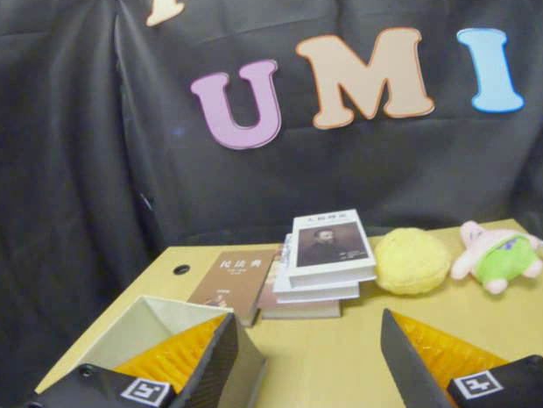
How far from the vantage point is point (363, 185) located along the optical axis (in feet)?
2.659

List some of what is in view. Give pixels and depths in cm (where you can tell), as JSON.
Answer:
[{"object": "wooden table", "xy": [330, 407], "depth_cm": 29.1}, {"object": "black cloth wall", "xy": [51, 171]}]

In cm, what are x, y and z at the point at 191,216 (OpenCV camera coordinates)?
(-31.8, 5.4, 110.4)

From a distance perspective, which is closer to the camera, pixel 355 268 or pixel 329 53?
pixel 355 268

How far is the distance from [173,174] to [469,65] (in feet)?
3.487

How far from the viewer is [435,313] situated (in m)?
0.393

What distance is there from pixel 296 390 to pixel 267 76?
85.2 cm

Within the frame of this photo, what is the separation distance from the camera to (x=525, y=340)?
0.846 ft

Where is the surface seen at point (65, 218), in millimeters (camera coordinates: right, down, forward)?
(-716, 50, 801)

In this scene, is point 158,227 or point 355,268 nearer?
point 355,268

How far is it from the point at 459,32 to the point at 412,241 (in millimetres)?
652

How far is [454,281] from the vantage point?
1.464 ft

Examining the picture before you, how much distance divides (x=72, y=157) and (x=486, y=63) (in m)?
1.333

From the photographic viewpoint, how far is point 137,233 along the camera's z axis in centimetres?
103.9

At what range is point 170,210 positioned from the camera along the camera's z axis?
109.2 cm

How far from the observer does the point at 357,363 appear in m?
0.354

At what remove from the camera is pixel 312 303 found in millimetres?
471

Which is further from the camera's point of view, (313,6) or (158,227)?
(158,227)
